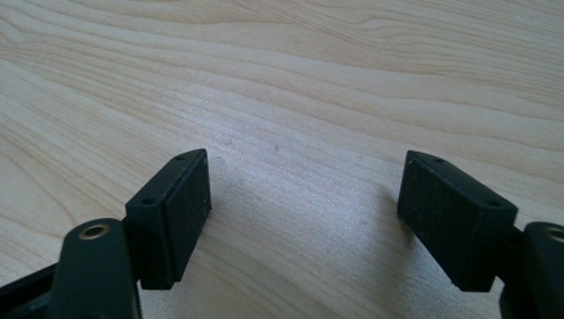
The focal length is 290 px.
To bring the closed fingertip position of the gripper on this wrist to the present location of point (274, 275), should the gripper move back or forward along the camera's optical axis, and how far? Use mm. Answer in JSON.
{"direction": "back", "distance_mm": 18}

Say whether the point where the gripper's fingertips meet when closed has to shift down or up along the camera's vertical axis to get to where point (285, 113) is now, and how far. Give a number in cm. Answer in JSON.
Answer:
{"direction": "up", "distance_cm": 2.6}

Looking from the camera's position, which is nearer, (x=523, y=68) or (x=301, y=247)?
(x=301, y=247)

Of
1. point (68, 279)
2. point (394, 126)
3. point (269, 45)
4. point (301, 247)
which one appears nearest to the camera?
point (68, 279)

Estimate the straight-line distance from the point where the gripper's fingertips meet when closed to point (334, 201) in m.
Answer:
0.015

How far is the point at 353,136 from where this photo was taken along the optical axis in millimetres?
119

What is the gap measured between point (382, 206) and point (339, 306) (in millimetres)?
37

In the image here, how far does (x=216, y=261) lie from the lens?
0.317 feet

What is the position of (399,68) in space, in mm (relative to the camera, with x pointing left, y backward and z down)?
(-56, -137, -43)

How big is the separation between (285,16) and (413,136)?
3.60 inches

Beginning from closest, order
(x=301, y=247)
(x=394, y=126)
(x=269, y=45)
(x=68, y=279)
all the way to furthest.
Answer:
(x=68, y=279)
(x=301, y=247)
(x=394, y=126)
(x=269, y=45)

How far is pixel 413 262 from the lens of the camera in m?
0.096

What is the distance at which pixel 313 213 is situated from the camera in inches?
4.09

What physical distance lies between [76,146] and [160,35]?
0.228 feet

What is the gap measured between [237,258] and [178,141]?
53 mm

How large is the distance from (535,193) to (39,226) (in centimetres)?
18.1

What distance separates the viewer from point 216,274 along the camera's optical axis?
95 millimetres

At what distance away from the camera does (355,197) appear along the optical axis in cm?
10.7

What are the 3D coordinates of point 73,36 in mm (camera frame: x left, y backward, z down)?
(107, -147, -63)

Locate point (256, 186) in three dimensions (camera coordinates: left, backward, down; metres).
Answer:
(0.010, -0.109, 0.010)

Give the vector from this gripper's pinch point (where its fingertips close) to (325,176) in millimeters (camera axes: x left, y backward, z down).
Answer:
(-8, 2, 0)

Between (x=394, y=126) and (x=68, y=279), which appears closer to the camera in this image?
(x=68, y=279)

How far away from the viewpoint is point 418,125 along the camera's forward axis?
0.121m

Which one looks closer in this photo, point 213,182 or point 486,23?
point 213,182

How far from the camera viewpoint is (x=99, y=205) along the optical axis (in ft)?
0.346

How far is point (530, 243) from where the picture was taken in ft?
0.182

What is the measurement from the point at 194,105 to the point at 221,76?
2.0cm
